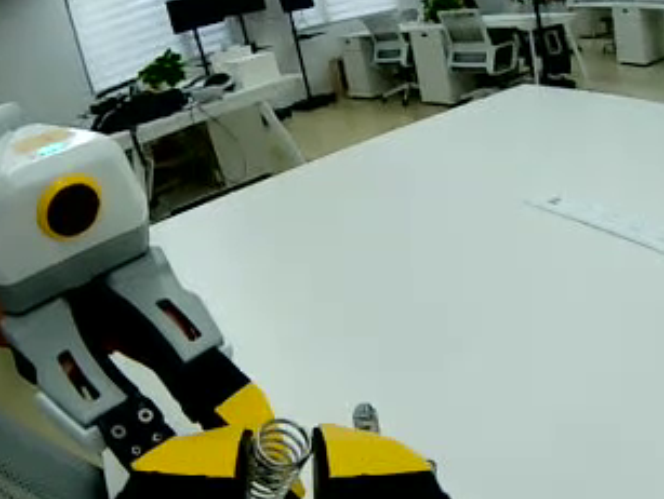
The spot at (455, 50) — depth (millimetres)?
It's about 3460 mm away.
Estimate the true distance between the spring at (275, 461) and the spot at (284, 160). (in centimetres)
About 315.5 cm, straight-line.
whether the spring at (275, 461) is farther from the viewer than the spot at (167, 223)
nope
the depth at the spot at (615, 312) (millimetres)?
About 366 mm.
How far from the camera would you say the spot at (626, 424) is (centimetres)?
The camera is 26.5 cm from the spot at (626, 424).
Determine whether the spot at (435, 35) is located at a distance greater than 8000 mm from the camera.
nope
